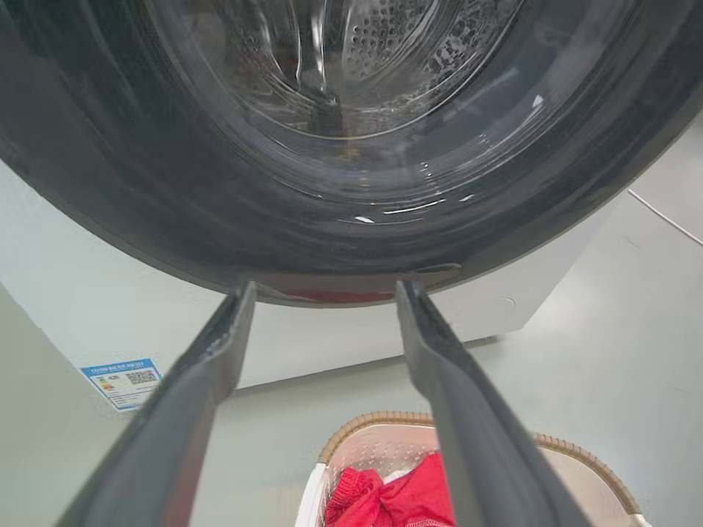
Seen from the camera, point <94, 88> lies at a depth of 18 cm.
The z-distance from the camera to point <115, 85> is 18 cm.
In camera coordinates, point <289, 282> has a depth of 30 cm.
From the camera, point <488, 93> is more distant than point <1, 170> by 12 cm.
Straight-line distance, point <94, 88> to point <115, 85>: 1 cm.
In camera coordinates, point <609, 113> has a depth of 30 cm.
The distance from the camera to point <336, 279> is 31 cm.
